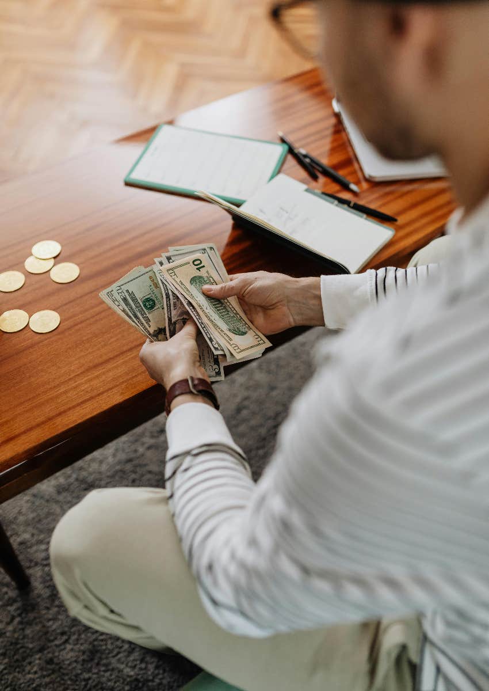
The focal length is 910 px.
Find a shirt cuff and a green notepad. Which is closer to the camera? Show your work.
Shirt cuff: pixel (196, 428), depth ≈ 105.4 cm
Green notepad: pixel (206, 163), depth ≈ 148.3 cm
Compare the depths: 105.4 < 148.3
Closer: shirt cuff
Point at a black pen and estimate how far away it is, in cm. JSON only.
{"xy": [360, 207], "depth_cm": 140.0}
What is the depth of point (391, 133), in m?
0.867
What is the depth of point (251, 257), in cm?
134.8
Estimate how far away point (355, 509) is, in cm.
81.7
